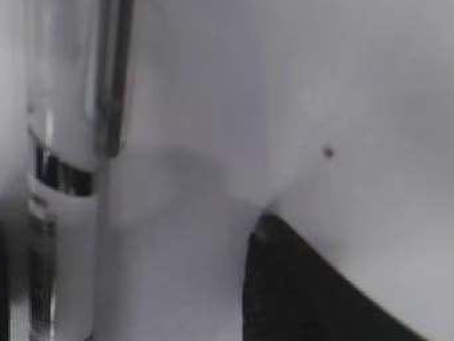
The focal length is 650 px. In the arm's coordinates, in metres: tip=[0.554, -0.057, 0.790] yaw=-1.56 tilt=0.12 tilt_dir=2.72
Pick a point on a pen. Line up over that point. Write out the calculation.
Pen: at (67, 142)
Spot straight below the gripper: (123, 239)
Gap right in the image ~ -0.008 m
Gap up in the image ~ 0.028 m
Image right, in the arm's axes = (cos(yaw), sin(yaw)) = (cos(-1.56), sin(-1.56)) = (0.011, -1.000)
Image up, in the arm's axes = (-sin(yaw), cos(yaw)) = (1.000, 0.011)
Move = gap right * image right + gap up * image up = -0.008 * (0.011, -1.000) + 0.028 * (1.000, 0.011) = (0.028, 0.008) m
New position = tip + move = (0.554, -0.057) + (0.028, 0.008) = (0.582, -0.049) m
Length of the move = sqrt(0.028**2 + 0.008**2) = 0.029 m
Lined up before the move (within 0.02 m)? 0.029 >= 0.02, so no
